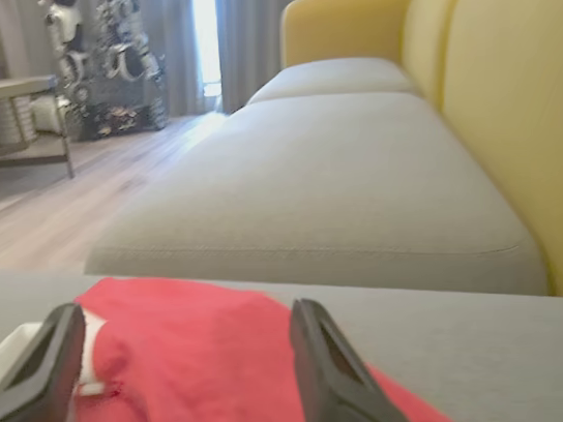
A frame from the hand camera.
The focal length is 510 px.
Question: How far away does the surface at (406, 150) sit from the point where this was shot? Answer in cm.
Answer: 91.2 cm

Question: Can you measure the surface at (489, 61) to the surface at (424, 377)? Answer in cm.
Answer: 85.7 cm

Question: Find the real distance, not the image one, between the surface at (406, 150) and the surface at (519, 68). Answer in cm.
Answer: 18.7 cm

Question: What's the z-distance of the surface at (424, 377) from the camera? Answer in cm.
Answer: 29.9 cm

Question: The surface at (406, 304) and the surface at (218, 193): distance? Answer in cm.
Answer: 38.6 cm

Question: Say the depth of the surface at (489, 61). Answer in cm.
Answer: 102.7 cm

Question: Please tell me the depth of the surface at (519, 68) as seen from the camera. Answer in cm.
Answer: 83.0 cm

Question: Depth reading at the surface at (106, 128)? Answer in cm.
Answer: 330.9 cm

